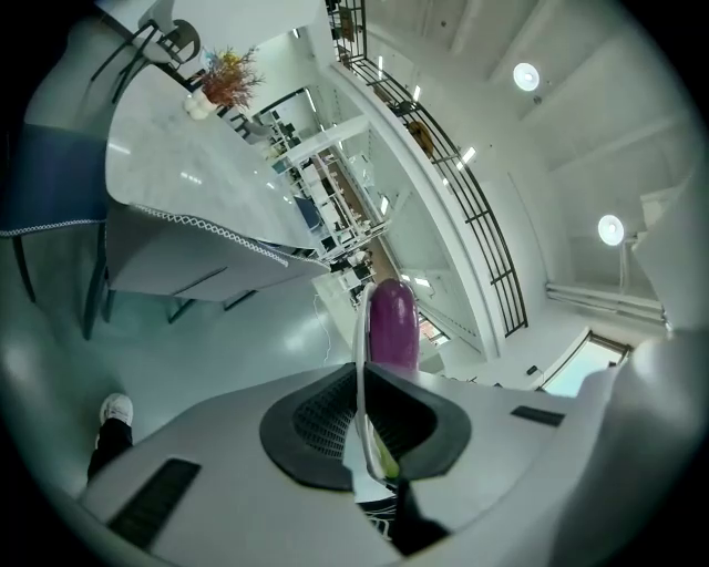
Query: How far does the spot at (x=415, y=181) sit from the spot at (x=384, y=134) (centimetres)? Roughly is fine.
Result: 115 centimetres.
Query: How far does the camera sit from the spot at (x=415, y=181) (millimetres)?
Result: 2606 millimetres.
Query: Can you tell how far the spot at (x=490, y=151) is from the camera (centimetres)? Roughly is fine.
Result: 318 centimetres.
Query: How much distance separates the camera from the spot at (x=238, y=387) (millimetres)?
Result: 818 millimetres.
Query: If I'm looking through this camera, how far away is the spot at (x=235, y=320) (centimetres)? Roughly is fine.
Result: 107 centimetres.
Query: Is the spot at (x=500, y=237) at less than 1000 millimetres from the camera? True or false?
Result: False.
